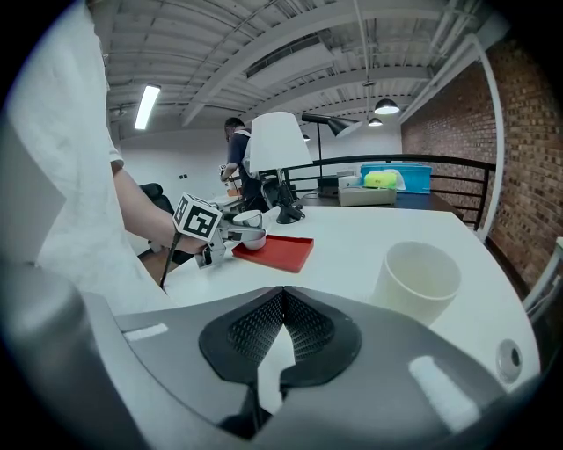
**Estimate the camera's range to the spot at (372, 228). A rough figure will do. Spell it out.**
Thirty-five centimetres

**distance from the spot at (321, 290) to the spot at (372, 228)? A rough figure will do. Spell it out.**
Twenty-six centimetres

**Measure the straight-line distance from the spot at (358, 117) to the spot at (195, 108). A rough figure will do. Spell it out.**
Five hundred twenty-one centimetres

